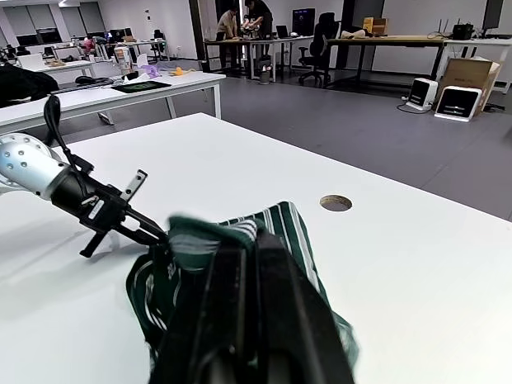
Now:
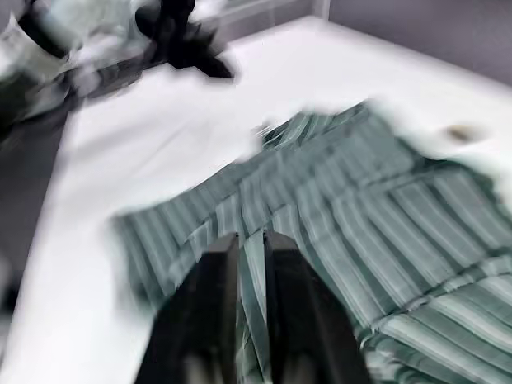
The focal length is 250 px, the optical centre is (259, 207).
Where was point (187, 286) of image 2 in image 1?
on the gripper
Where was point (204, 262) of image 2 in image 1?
on the gripper
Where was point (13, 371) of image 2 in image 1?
out of view
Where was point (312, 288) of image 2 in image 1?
on the gripper
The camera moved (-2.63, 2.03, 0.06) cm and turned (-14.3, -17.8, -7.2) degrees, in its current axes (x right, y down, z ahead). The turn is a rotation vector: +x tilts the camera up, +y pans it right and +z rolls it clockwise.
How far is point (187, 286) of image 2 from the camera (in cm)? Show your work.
Match in image 1: it moves with the camera, so can't triangulate
Depth ≈ 6.7 cm
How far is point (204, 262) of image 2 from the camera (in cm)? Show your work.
Match in image 1: it moves with the camera, so can't triangulate
Depth ≈ 7.5 cm
